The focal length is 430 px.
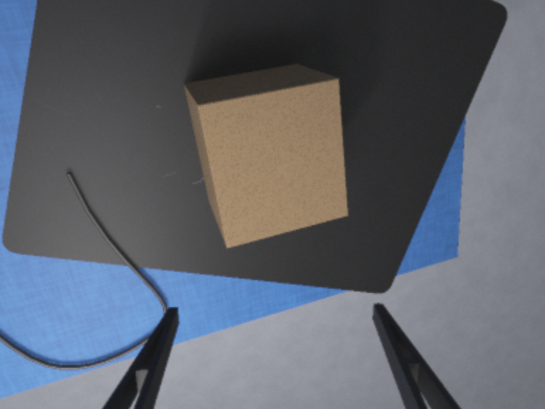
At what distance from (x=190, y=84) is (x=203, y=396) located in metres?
1.258

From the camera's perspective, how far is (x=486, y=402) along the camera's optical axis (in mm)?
1883

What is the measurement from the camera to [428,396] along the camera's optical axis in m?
0.110

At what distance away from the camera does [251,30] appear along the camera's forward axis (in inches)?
15.08

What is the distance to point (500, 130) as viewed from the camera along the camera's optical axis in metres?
1.320

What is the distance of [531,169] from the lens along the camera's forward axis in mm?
1421

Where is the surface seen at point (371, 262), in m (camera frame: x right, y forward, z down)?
(0.122, 0.533, 0.071)

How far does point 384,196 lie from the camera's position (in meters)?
0.498

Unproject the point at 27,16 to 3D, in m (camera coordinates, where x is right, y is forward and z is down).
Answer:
(-0.191, 0.335, -0.147)

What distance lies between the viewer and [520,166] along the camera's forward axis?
1402mm

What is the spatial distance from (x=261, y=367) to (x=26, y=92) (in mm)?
1247

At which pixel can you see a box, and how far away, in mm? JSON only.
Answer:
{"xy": [269, 150], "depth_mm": 329}

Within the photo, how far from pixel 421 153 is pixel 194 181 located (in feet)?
0.844

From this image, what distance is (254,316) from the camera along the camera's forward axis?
0.517m
